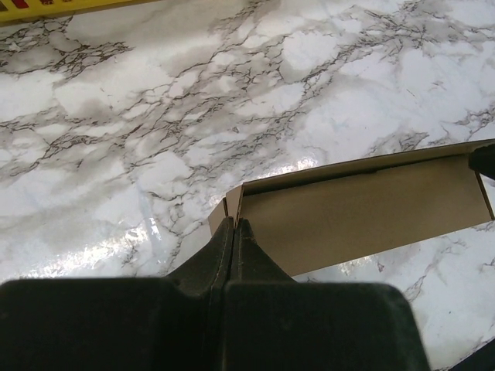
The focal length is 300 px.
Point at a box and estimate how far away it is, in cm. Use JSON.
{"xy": [317, 218], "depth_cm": 17.6}
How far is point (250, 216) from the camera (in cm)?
16.9
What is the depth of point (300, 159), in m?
0.28
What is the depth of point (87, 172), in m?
0.24
